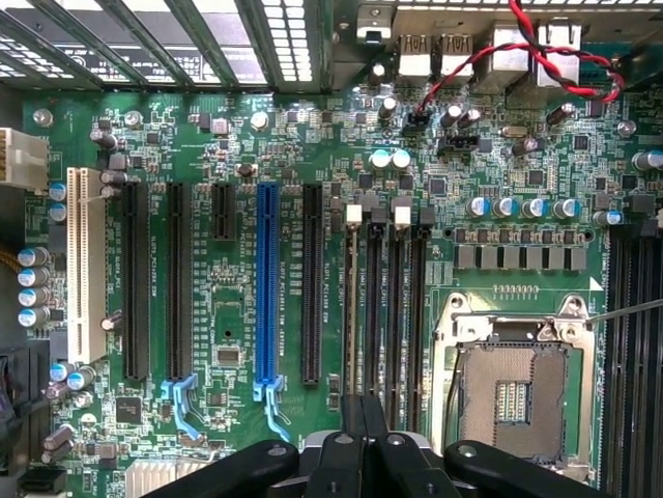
Prompt: Looking at this photo, is pixel (227, 267) or pixel (437, 481) farther from where the picture was taken?
Response: It would be pixel (227, 267).

Prompt: Let me check the distance from pixel (437, 481) to pixel (108, 306).
Response: They're about 170 mm apart.

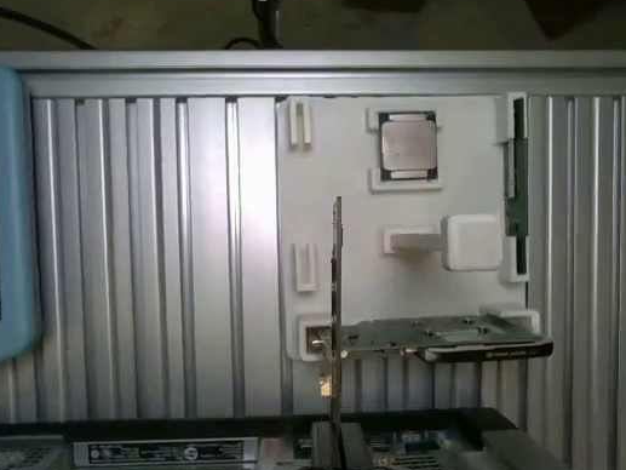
Prompt: Looking at this photo, is pixel (197, 6) or pixel (96, 201) farther from where the picture was taken?
Response: It would be pixel (197, 6).

Prompt: Let me check the distance from pixel (96, 201) to pixel (414, 425).
Response: They're about 311 mm apart.

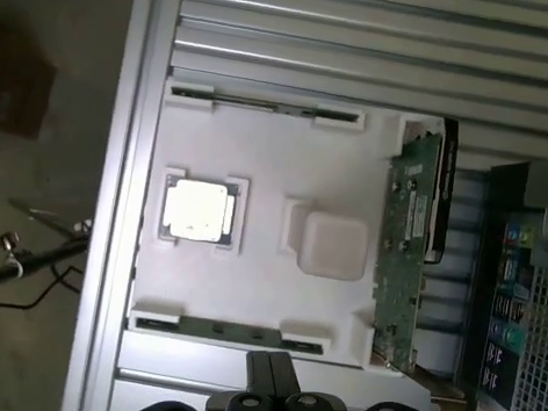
Prompt: Looking at this photo, is pixel (108, 35) or pixel (420, 67) farther from where the picture was taken?
Response: It would be pixel (108, 35).

Prompt: Let me check the distance from pixel (334, 254) to pixel (106, 14).
Response: They're about 1207 mm apart.

